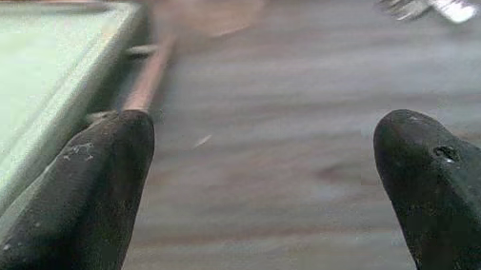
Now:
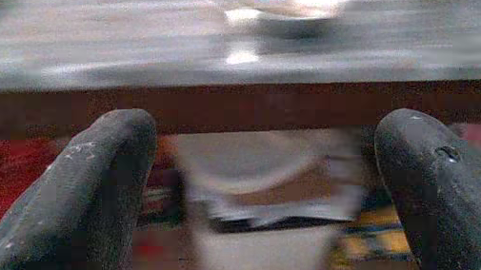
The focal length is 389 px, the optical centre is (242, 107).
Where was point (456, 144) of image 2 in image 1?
on the gripper
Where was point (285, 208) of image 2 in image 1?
out of view
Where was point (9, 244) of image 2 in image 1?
on the gripper
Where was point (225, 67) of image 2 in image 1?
out of view
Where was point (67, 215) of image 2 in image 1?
on the gripper
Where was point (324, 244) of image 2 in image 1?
out of view
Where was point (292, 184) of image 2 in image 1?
out of view
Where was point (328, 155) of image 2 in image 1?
out of view
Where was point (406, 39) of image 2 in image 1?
out of view
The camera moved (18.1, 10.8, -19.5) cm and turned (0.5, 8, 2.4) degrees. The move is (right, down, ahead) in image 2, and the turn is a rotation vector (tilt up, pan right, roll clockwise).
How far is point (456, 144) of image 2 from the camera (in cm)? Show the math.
In image 1: it moves with the camera, so can't triangulate
Estimated depth ≈ 7.7 cm
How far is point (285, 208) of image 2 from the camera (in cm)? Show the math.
In image 1: out of view, so can't triangulate
Estimated depth ≈ 82.0 cm
